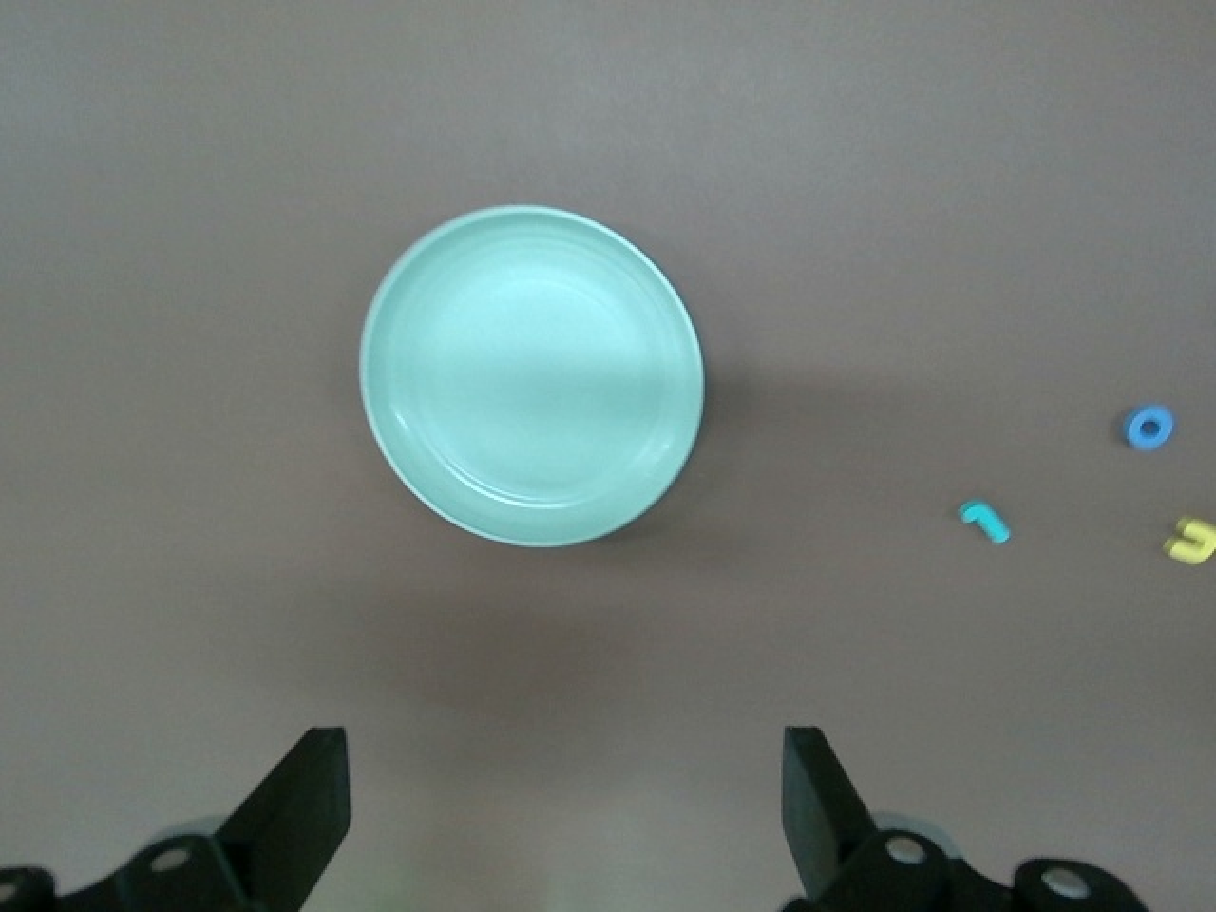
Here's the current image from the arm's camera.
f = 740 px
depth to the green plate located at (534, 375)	44 centimetres.
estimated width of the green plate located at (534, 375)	20 centimetres.
